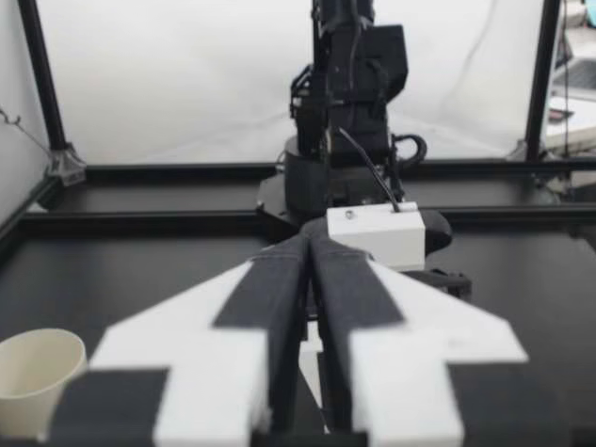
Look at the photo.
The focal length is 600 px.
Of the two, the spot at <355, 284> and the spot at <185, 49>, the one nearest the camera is the spot at <355, 284>.
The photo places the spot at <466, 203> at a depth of 31.1 inches.
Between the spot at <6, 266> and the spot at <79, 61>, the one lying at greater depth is the spot at <79, 61>.
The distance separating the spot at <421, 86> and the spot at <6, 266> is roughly 24.0 inches.
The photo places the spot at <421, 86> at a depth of 35.1 inches.
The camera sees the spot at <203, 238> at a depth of 28.8 inches.
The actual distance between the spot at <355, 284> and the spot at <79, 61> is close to 35.1 inches.
